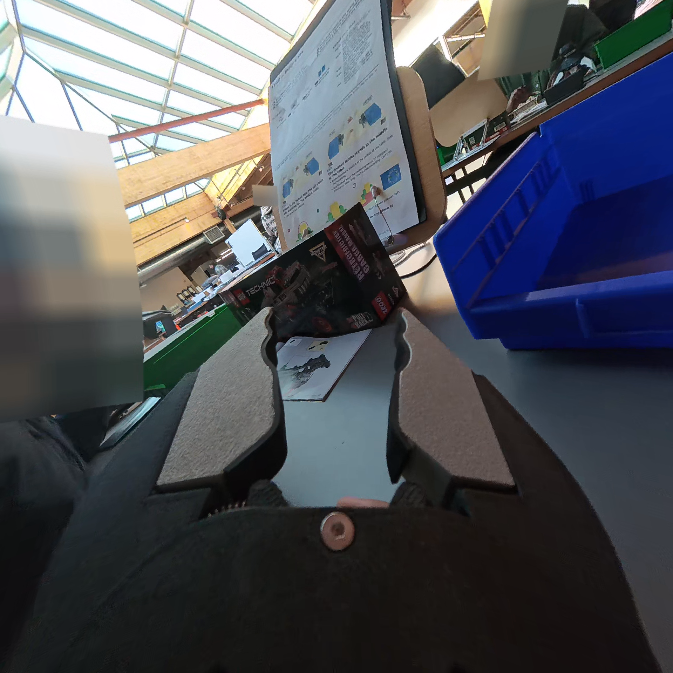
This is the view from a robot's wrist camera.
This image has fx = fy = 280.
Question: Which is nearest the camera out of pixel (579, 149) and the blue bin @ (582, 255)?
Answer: blue bin @ (582, 255)

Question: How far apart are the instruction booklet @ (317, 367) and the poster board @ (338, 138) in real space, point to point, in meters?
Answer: 0.371

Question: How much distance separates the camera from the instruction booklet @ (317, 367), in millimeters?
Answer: 372

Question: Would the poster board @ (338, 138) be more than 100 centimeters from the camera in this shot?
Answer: No.

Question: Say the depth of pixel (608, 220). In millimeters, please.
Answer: 275

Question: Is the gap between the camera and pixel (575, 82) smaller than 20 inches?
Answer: No.

